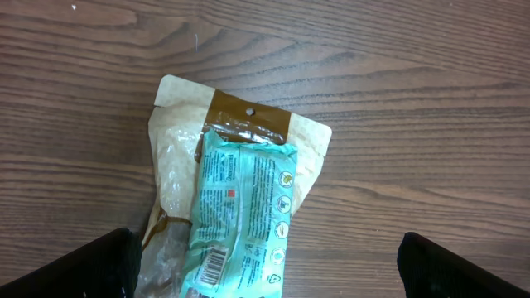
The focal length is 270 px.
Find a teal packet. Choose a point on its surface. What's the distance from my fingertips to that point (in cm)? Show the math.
Where the fingertips would meet: at (263, 245), depth ≈ 9.5 cm
Teal packet: at (234, 265), depth ≈ 19.8 cm
Forward = object depth − fingertip depth = 19.8 − 9.5 = 10.3 cm
Right of the fingertips ≈ -2.2 cm
Down from the fingertips ≈ 5.1 cm
Total distance = √(forward² + right² + down²) = √(10.3² + (-2.2)² + 5.1²) = 11.7 cm
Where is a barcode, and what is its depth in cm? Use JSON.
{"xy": [216, 257], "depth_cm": 19.8}
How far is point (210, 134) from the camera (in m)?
0.209
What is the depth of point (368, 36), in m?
0.244
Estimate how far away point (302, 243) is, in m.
0.263
